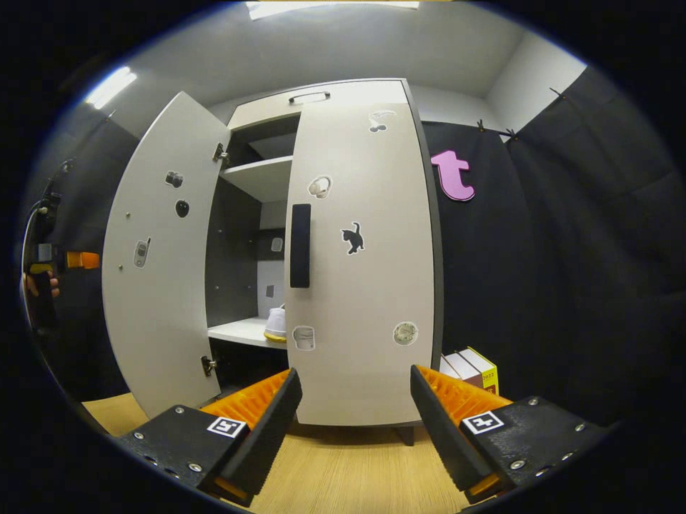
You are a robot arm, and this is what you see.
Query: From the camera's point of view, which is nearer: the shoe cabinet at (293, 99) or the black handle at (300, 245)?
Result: the black handle
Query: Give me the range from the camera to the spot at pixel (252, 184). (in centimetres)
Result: 63 cm
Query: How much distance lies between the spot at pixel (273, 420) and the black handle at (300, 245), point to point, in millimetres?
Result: 272 mm
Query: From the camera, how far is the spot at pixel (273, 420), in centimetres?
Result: 8 cm
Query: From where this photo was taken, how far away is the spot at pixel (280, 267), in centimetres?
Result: 76 cm
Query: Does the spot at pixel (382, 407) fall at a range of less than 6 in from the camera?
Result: no
